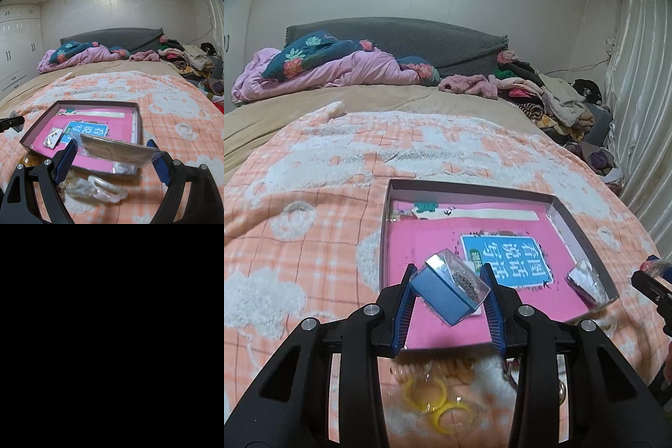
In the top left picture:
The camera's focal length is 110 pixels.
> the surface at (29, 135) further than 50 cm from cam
No
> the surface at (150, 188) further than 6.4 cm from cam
Yes
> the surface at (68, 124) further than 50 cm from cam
No
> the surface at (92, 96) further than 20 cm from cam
Yes
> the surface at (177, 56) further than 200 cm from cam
No
